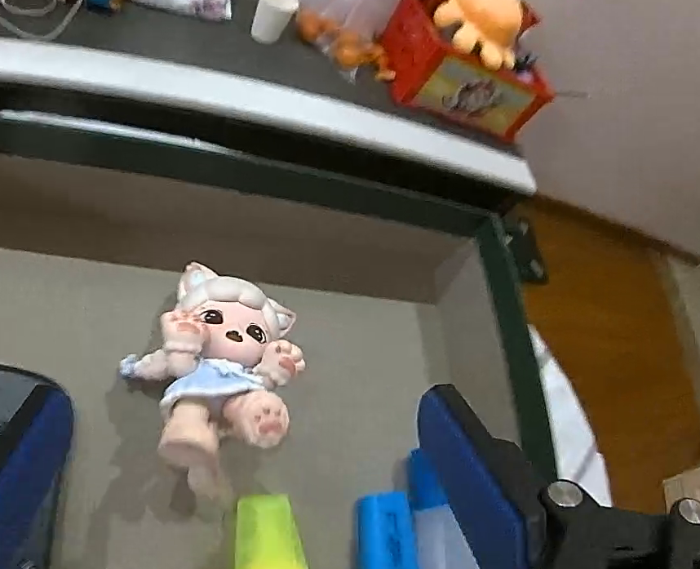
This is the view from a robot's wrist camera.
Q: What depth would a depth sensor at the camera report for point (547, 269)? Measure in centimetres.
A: 163.5 cm
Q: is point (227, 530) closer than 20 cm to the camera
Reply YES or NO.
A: YES
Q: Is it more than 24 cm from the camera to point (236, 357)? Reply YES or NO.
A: NO
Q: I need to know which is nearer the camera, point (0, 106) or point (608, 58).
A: point (0, 106)
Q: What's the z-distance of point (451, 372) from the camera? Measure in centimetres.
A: 24.2 cm
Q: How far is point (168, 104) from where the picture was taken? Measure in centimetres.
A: 66.5 cm
